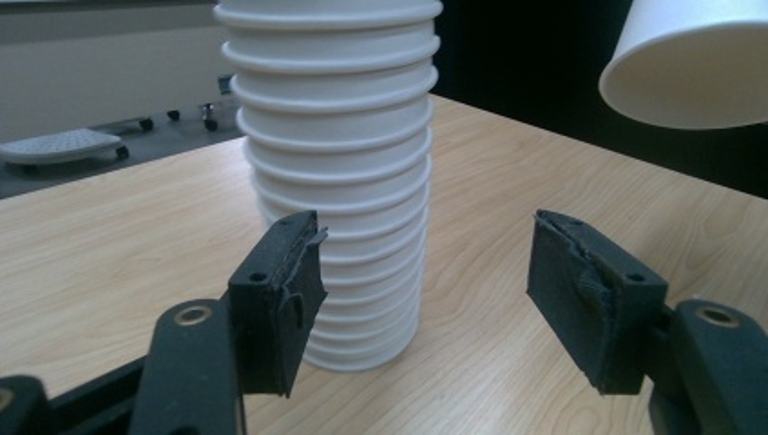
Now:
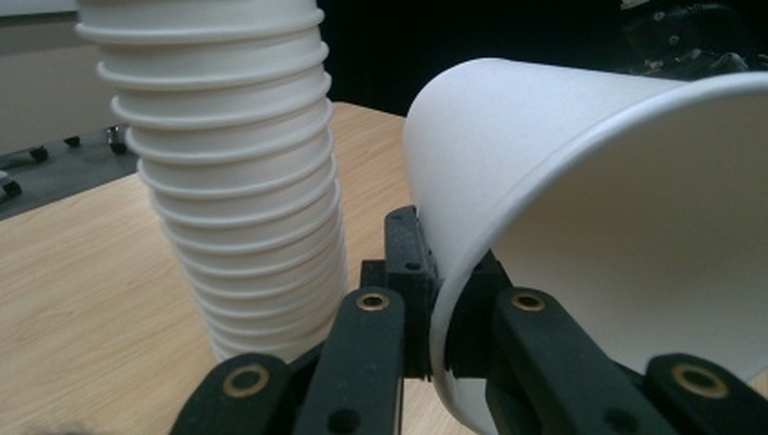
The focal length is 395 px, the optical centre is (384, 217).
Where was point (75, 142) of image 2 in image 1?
[175, 116]
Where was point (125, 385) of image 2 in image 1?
hidden
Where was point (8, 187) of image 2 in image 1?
[119, 151]
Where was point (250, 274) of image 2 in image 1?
[331, 237]
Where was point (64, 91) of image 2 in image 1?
[173, 68]
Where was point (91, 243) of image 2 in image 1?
[181, 200]
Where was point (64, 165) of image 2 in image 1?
[165, 136]
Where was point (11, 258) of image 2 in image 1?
[116, 204]
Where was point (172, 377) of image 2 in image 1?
hidden
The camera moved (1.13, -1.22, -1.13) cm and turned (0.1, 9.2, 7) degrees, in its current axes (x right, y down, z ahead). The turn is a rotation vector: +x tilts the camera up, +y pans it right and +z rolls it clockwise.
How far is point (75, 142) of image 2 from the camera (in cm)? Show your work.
In image 1: (175, 116)
Lens distortion: small
Without the rotation = (175, 116) rotated by (-0.1, -9.2, -7) degrees = (73, 139)
Parallax in y = 139 - 142 = -3 px, too small to triangulate
Depth by eye ~ 191.2 cm
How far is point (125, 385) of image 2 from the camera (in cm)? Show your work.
In image 1: hidden, so can't triangulate
Depth by eye ~ 23.7 cm
